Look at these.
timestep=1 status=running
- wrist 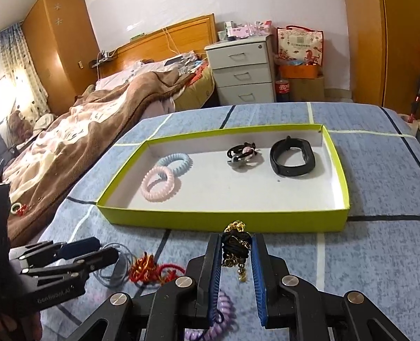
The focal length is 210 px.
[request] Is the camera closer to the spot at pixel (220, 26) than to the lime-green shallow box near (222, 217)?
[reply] no
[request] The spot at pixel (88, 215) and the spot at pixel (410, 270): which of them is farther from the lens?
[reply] spot at pixel (88, 215)
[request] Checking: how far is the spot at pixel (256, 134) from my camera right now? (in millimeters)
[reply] 289
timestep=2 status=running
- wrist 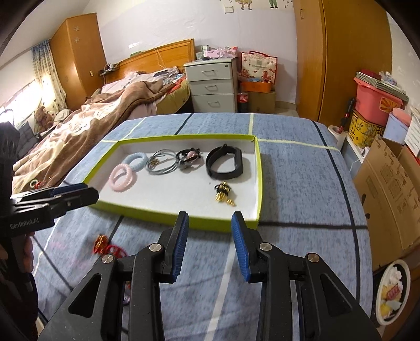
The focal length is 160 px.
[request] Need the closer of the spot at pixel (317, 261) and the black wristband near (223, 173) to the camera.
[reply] spot at pixel (317, 261)
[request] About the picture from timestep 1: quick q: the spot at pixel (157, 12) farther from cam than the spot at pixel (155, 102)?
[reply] yes
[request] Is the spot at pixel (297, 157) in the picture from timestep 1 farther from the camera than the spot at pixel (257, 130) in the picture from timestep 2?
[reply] no
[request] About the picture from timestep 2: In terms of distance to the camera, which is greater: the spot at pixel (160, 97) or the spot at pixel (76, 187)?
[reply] spot at pixel (160, 97)
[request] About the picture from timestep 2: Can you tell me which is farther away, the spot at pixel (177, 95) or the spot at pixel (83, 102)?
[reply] spot at pixel (83, 102)
